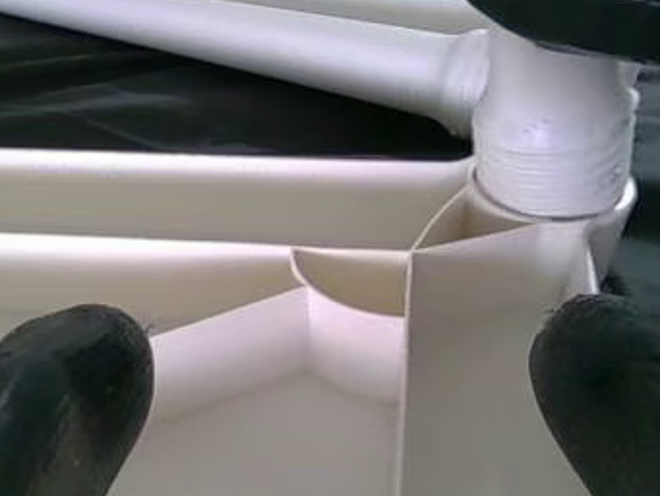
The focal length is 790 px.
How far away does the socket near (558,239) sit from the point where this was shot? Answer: about 24.0 cm
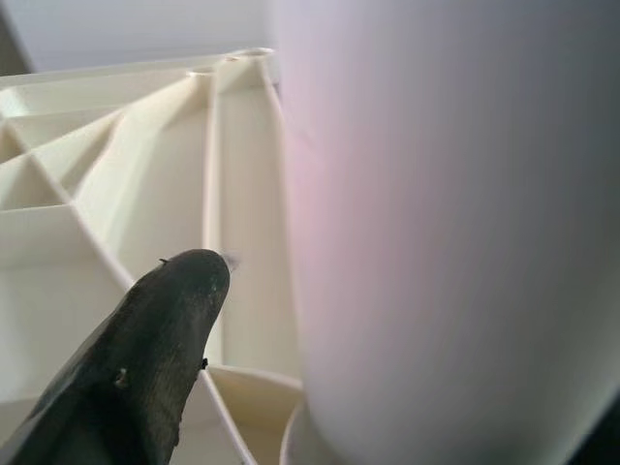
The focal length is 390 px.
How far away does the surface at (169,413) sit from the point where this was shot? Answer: about 6.7 cm
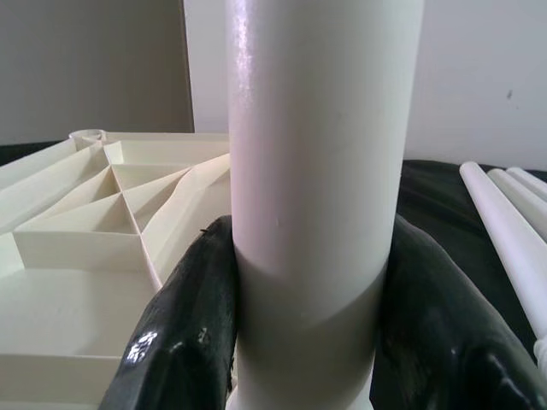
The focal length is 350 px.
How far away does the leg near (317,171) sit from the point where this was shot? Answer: about 6.0 cm
